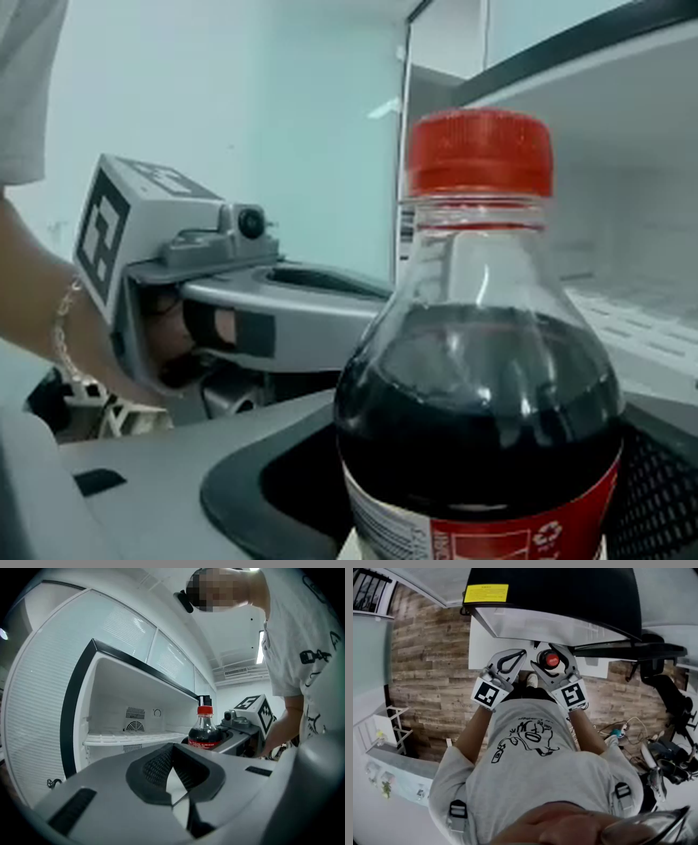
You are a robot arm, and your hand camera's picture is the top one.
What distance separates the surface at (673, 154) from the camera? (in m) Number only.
0.177

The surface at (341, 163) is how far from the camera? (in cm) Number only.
182.5

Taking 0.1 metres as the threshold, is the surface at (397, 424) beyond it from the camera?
No.

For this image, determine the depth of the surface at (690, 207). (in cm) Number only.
17.8

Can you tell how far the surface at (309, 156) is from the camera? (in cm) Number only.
180.9

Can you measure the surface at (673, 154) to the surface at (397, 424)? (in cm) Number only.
33.1

